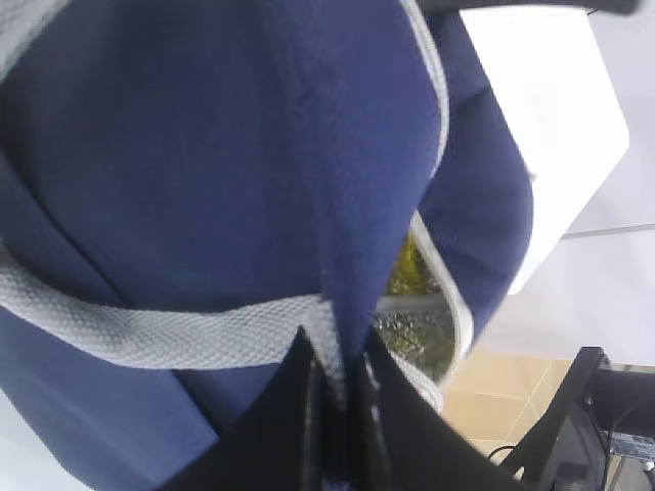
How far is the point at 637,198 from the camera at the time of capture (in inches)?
33.27

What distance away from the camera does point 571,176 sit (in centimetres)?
62.0

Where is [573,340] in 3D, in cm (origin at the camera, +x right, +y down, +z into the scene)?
(55.2, 25.0, 114.0)

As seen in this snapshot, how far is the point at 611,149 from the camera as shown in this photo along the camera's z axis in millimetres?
712

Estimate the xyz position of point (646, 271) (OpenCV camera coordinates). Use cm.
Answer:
(57.5, 7.7, 91.7)

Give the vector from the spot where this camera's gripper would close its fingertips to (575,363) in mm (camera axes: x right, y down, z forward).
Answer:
(304, 131, 508)

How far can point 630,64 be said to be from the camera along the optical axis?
0.739 m

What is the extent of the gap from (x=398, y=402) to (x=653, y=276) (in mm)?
1012

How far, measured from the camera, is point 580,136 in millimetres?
651

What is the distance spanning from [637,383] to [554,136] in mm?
308

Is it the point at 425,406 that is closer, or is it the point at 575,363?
the point at 425,406

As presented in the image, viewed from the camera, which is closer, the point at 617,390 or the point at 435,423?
the point at 435,423

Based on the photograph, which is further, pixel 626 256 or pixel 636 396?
pixel 626 256

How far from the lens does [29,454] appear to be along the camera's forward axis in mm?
255

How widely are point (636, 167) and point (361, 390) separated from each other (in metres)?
0.885

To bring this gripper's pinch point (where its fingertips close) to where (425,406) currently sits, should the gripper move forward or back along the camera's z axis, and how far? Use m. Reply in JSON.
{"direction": "back", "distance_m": 0.037}

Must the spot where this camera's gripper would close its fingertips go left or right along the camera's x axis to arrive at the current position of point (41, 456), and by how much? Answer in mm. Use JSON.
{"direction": "left", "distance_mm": 148}

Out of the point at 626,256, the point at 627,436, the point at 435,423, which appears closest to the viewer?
the point at 435,423

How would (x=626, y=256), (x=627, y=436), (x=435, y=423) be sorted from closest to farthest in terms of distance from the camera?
(x=435, y=423)
(x=627, y=436)
(x=626, y=256)

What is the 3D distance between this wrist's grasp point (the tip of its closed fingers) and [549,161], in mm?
545

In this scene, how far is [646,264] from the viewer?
90.8 centimetres

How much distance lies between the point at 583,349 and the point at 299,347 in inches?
25.51

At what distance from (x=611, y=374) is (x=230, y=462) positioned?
2.231 ft

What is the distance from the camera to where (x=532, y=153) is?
565 mm

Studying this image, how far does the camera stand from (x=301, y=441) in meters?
0.072

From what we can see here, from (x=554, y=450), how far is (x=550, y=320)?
0.650m

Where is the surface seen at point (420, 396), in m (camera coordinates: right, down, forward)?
(0.016, 0.029, 0.086)
